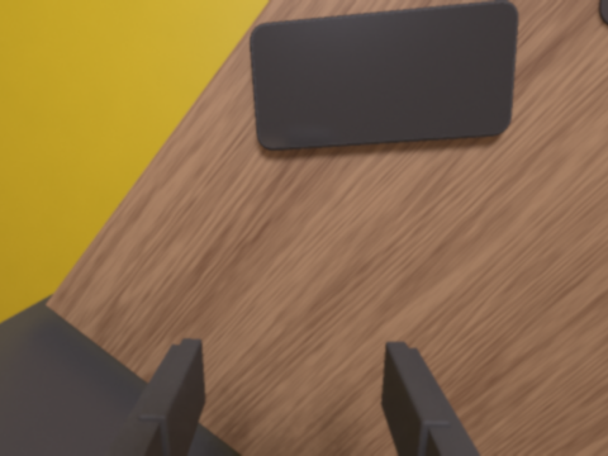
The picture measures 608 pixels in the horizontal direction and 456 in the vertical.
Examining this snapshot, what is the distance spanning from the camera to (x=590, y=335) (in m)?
0.232

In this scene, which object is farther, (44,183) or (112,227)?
(44,183)

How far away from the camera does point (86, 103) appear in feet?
3.355

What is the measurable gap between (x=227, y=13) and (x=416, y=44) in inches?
38.13

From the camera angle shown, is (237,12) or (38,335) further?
(237,12)

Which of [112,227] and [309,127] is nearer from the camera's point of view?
[309,127]

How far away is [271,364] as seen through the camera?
240mm

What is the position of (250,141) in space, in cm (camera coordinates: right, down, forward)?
(-3.3, -5.2, 20.8)

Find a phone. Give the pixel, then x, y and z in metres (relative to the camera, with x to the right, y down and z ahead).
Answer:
[385, 76], at (0.043, -0.082, 0.192)

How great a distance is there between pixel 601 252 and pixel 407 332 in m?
0.123

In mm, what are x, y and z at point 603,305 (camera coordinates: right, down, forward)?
(184, 48, 228)

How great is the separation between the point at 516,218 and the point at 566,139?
0.050 metres

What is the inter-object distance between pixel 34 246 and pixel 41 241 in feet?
0.102

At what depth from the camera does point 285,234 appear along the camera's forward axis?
8.68 inches

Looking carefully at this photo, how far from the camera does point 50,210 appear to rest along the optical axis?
1.095m

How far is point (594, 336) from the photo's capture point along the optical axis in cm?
23.2

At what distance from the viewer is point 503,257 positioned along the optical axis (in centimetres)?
22.2

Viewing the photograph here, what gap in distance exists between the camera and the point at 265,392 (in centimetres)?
24.5
